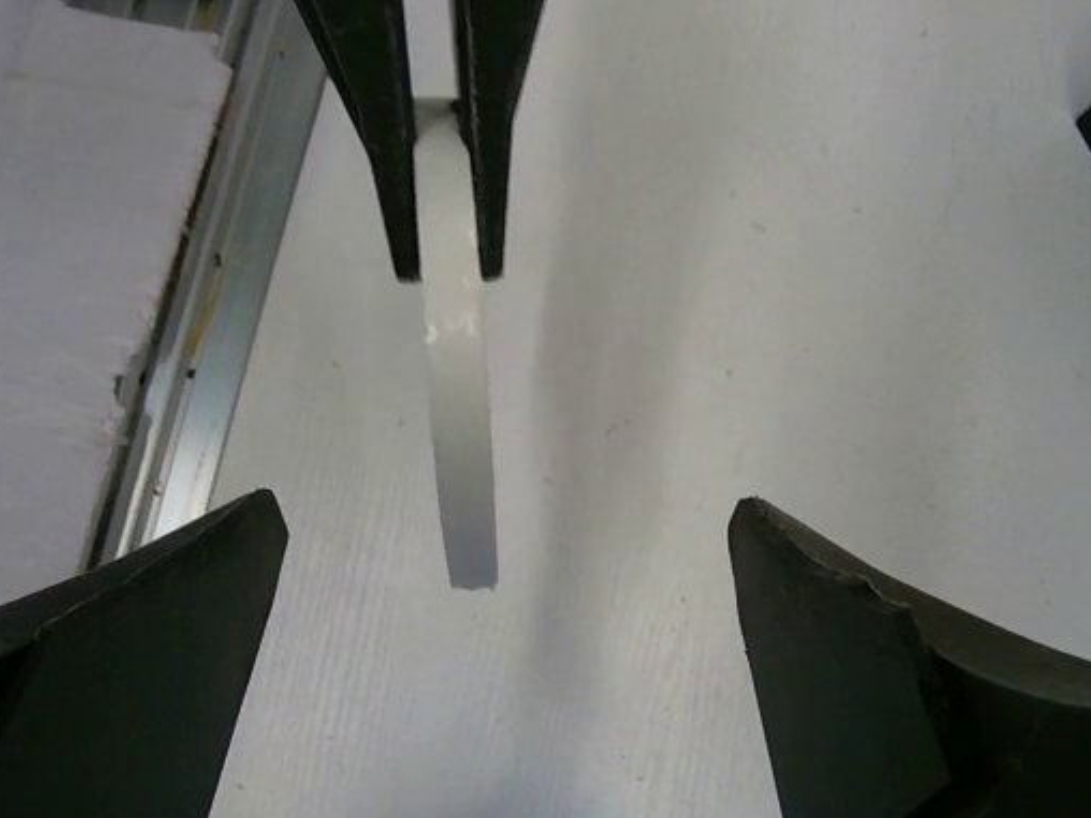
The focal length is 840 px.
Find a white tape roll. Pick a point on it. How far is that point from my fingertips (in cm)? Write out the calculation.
Where the fingertips would meet: pixel (503, 518), depth ≈ 14.9 cm
White tape roll: pixel (460, 413), depth ≈ 15.2 cm
Forward = object depth − fingertip depth = 15.2 − 14.9 = 0.3 cm
Right of the fingertips ≈ -0.8 cm
Down from the fingertips ≈ -1.9 cm
Straight-line distance = √(forward² + right² + down²) = √(0.3² + (-0.8)² + (-1.9)²) = 2.1 cm
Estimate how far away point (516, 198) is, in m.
0.37
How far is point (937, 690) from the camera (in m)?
0.07
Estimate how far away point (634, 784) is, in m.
0.33
